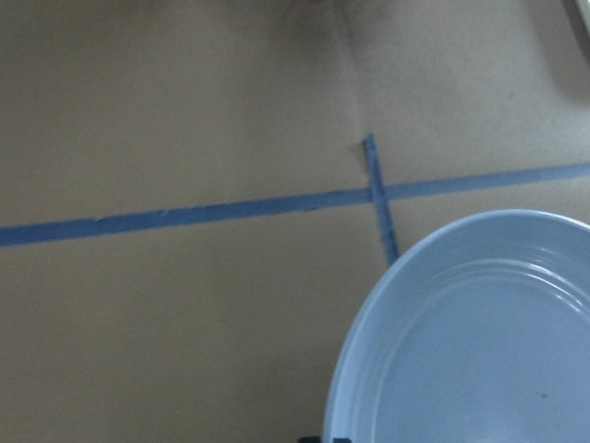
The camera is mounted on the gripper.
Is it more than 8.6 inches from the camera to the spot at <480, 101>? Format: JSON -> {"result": true}
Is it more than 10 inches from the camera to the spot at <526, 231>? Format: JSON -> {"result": false}
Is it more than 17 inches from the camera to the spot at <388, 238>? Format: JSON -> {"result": false}
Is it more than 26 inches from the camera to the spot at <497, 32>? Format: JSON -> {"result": false}
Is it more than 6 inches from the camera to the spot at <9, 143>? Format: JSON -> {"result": true}
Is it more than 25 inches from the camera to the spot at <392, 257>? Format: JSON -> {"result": false}
